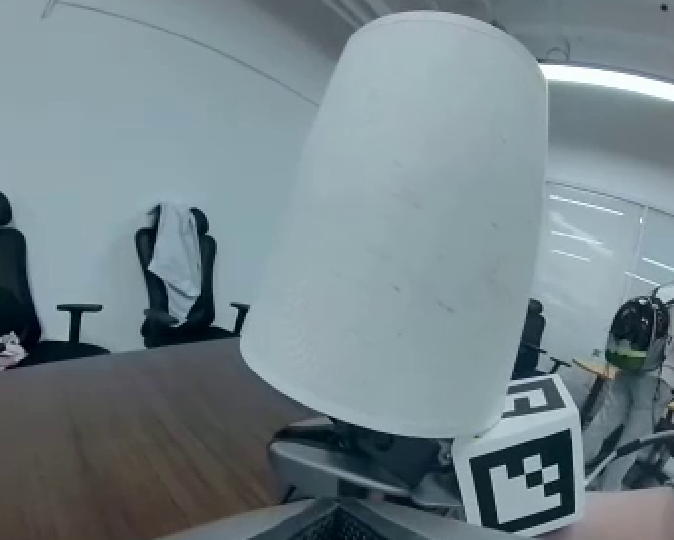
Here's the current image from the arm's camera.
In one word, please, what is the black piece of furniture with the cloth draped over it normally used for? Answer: Sitting
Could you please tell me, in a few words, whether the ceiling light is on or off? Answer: It is on.
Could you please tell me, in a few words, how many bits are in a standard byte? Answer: Eight bits
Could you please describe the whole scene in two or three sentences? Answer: A large white tapered object, resembling a lampshade, fills the middle of the view above a brown wooden table, with a black-and-white patterned marker cube beside it. Black office chairs stand near a pale wall, one with a light-coloured cloth draped over it. A bright ceiling light and some cluttered equipment can be seen on the right.
I want to know how far the surface at (507,403) is from the camera. In metres, please. Number only. Answer: 0.13
what's the real distance the white shade at (395,219) to the surface at (353,304)
In metres, please. Number only. Answer: 0.03
Next: the white shade at (395,219) or the surface at (558,353), which is closer to the camera? Answer: white shade at (395,219)
Which is closest to the camera between the surface at (353,304) and the surface at (564,263)? Answer: surface at (353,304)
